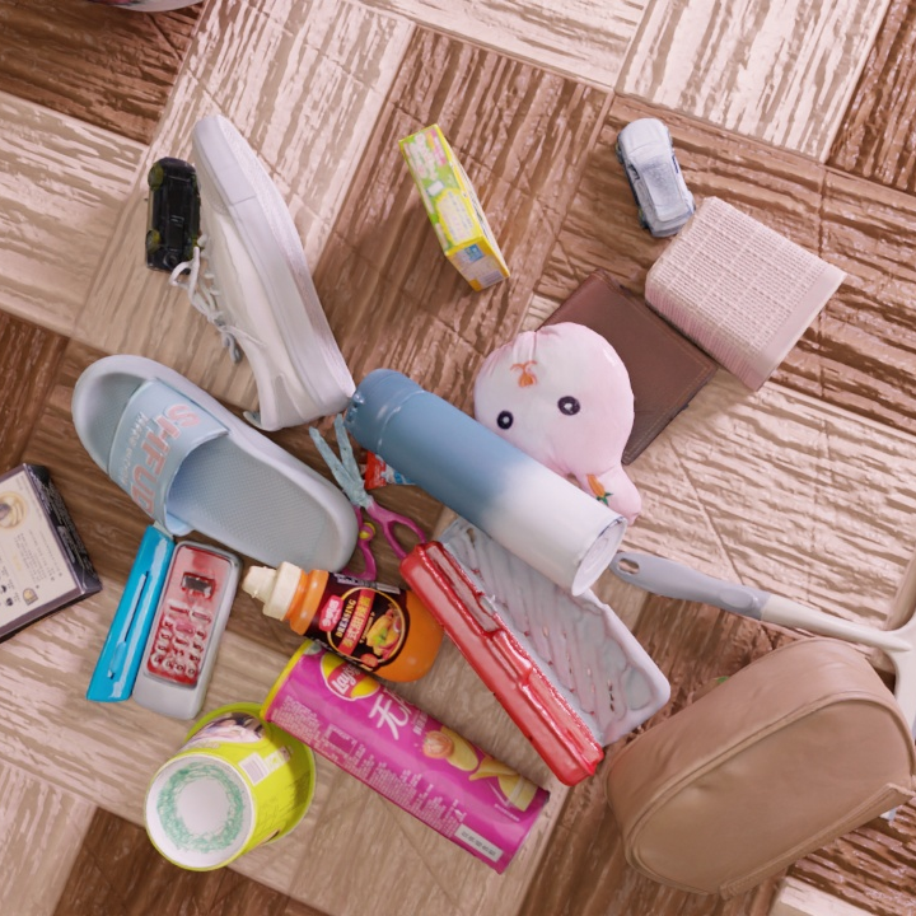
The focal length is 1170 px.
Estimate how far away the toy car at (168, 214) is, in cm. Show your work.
Opposite edges: (174, 158), (169, 273)
True size across the view ~ 9.1 cm
Size in the image = sqrt((174 - 169)**2 + (273 - 158)**2) = 115 px
Distance = focal length * true size / size in the image = 1170 * 9.1 / 115 = 92.6 cm
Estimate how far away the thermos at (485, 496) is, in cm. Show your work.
Opposite edges: (352, 394), (608, 566)
True size across the view ~ 21.8 cm
Size in the image = sqrt((608 - 352)**2 + (566 - 394)**2) = 308 px
Distance = focal length * true size / size in the image = 1170 * 21.8 / 308 = 82.8 cm
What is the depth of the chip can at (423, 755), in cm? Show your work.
Opposite edges: (281, 671), (529, 833)
True size across the view ~ 21.8 cm
Size in the image = sqrt((529 - 281)**2 + (833 - 671)**2) = 296 px
Distance = focal length * true size / size in the image = 1170 * 21.8 / 296 = 86.2 cm
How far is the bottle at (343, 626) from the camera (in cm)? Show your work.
Opposite edges: (250, 568), (434, 660)
True size across the view ~ 15.1 cm
Size in the image = sqrt((434 - 250)**2 + (660 - 568)**2) = 206 px
Distance = focal length * true size / size in the image = 1170 * 15.1 / 206 = 85.8 cm
